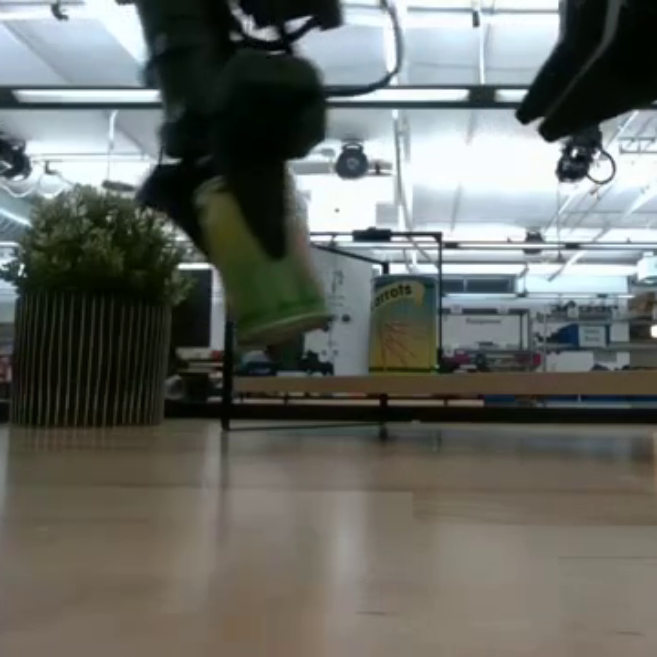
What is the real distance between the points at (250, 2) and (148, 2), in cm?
6.2
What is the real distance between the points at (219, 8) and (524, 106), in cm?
20.5
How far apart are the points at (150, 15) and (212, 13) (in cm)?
3.7
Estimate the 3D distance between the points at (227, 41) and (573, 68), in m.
0.22
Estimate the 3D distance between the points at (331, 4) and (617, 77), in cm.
20.2
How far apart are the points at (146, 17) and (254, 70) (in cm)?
12.2
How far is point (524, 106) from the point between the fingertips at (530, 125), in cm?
3.8
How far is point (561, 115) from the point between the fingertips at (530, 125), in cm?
4.7
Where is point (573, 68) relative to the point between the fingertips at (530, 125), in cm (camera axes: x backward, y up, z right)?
-2.4, 4.5, 3.3
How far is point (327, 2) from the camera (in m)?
0.39
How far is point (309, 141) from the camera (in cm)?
43.1
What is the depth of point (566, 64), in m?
0.39
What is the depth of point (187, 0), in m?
0.36
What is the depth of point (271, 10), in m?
0.38
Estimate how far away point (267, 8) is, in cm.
38.1
